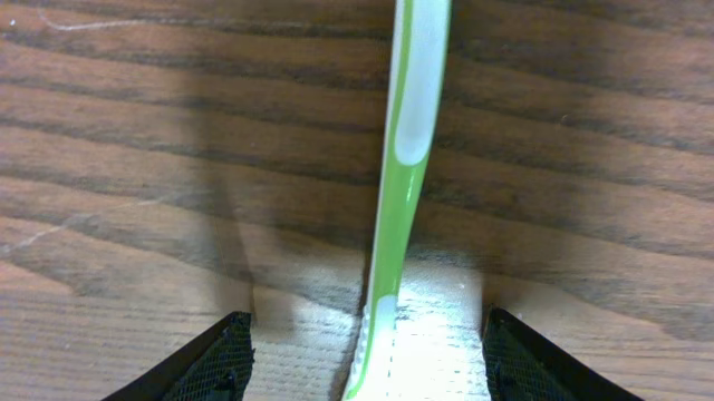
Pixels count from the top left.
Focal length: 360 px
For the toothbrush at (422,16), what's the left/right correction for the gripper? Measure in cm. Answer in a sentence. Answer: The arm's lateral step to align the jaws with the toothbrush at (422,16) is 1.2 cm to the right.
